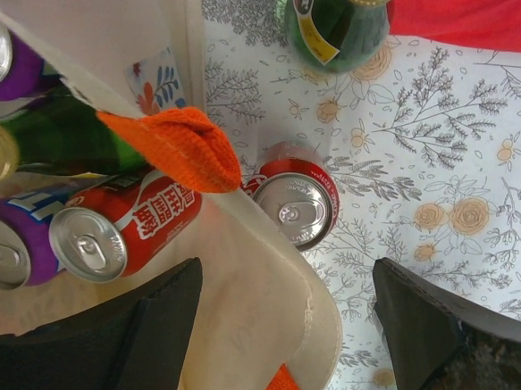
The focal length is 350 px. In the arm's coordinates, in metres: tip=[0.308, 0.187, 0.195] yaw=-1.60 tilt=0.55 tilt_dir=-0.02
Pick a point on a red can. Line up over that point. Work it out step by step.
Red can: at (110, 229)
Spot straight below the gripper: (289, 209)
Gap right in the image ≈ -0.113 m
Gap up in the image ≈ -0.010 m
Image right, in the arm's axes = (cos(yaw), sin(yaw)) = (cos(-1.60), sin(-1.60)) = (-0.029, -1.000)
Image up, in the arm's axes = (-sin(yaw), cos(yaw)) = (1.000, -0.029)
Move = gap right × image right + gap up × image up = -0.113 × (-0.029, -1.000) + (-0.010) × (1.000, -0.029) = (-0.007, 0.113) m
New position = tip + move = (0.308, 0.187) + (-0.007, 0.113) = (0.301, 0.300) m
Distance to move = √((-0.007)² + 0.113²) = 0.113 m
Lined up before the move (within 0.02 m)? 0.113 ≥ 0.02, so no
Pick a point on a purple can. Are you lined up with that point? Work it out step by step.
Purple can: at (29, 261)
Spot straight below the gripper: (289, 209)
Gap right in the image ≈ -0.172 m
Gap up in the image ≈ -0.033 m
Image right, in the arm's axes = (cos(yaw), sin(yaw)) = (cos(-1.60), sin(-1.60)) = (-0.029, -1.000)
Image up, in the arm's axes = (-sin(yaw), cos(yaw)) = (1.000, -0.029)
Move = gap right × image right + gap up × image up = -0.172 × (-0.029, -1.000) + (-0.033) × (1.000, -0.029) = (-0.028, 0.173) m
New position = tip + move = (0.308, 0.187) + (-0.028, 0.173) = (0.280, 0.360) m
Distance to move = √((-0.028)² + 0.173²) = 0.175 m
Lined up (within 0.02 m)? 0.175 ≥ 0.02, so no
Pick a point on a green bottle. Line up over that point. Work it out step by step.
Green bottle: at (336, 35)
Spot straight below the gripper: (289, 209)
Gap right in the image ≈ 0.024 m
Gap up in the image ≈ 0.098 m
Image right, in the arm's axes = (cos(yaw), sin(yaw)) = (cos(-1.60), sin(-1.60)) = (-0.029, -1.000)
Image up, in the arm's axes = (-sin(yaw), cos(yaw)) = (1.000, -0.029)
Move = gap right × image right + gap up × image up = 0.024 × (-0.029, -1.000) + 0.098 × (1.000, -0.029) = (0.097, -0.027) m
New position = tip + move = (0.308, 0.187) + (0.097, -0.027) = (0.405, 0.160) m
Distance to move = √(0.097² + (-0.027)²) = 0.101 m
Lined up before the move (within 0.02 m)? 0.101 ≥ 0.02, so no
